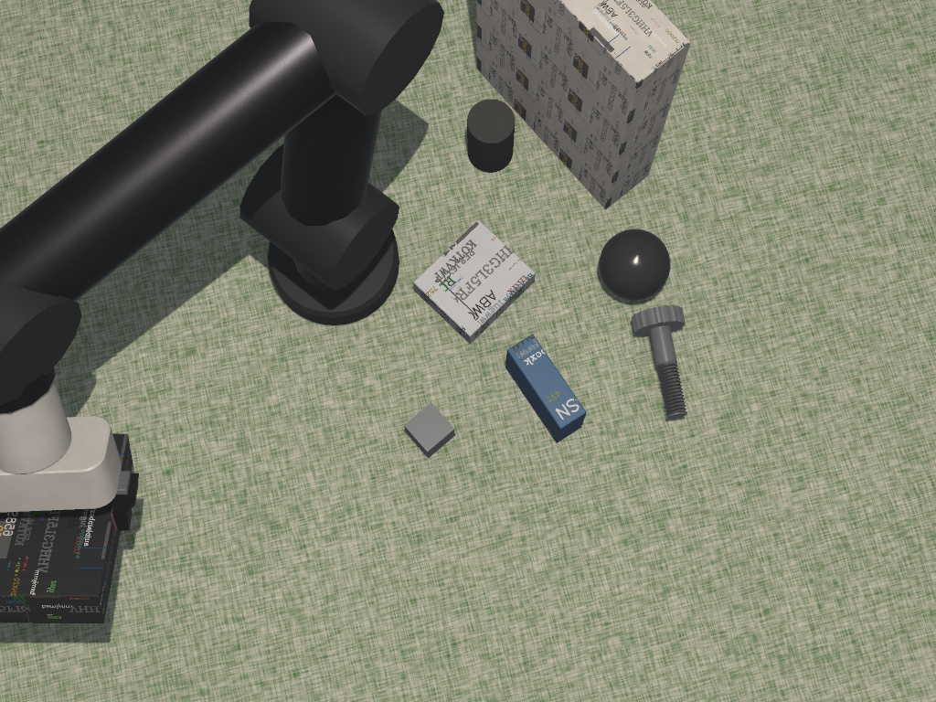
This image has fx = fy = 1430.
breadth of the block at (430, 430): 0.03 m.
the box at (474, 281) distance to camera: 1.34 m.
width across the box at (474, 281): 0.09 m.
